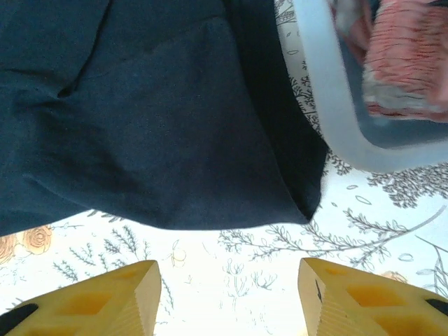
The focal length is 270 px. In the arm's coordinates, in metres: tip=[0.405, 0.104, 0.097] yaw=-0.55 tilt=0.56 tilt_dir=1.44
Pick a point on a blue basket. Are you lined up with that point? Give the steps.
Blue basket: at (336, 119)
Where the gripper would land: (259, 232)
Gap right in the image ≈ 0.037 m
Gap up in the image ≈ 0.049 m
Image right, in the arm's axes = (cos(yaw), sin(yaw)) = (cos(-0.55), sin(-0.55)) = (0.853, -0.523)
Image up, in the arm's axes = (-sin(yaw), cos(yaw)) = (0.523, 0.853)
Move = gap right * image right + gap up * image up = 0.037 * (0.853, -0.523) + 0.049 * (0.523, 0.853) = (0.057, 0.022) m
Target = tip + move = (0.405, 0.104) + (0.057, 0.022) = (0.462, 0.126) m
Length of the move = sqrt(0.057^2 + 0.022^2) = 0.061 m
Lined up (within 0.02 m)? 0.061 >= 0.02, so no
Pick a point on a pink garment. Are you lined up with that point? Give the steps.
Pink garment: at (409, 63)
Where the gripper would land: (259, 232)
Gap right in the image ≈ 0.069 m
Gap up in the image ≈ 0.076 m
Image right, in the arm's axes = (cos(yaw), sin(yaw)) = (cos(-0.55), sin(-0.55)) = (0.853, -0.523)
Image up, in the arm's axes = (-sin(yaw), cos(yaw)) = (0.523, 0.853)
Move = gap right * image right + gap up * image up = 0.069 * (0.853, -0.523) + 0.076 * (0.523, 0.853) = (0.099, 0.029) m
Target = tip + move = (0.405, 0.104) + (0.099, 0.029) = (0.504, 0.133) m
Length of the move = sqrt(0.099^2 + 0.029^2) = 0.103 m
Lined up (within 0.02 m)? 0.103 >= 0.02, so no
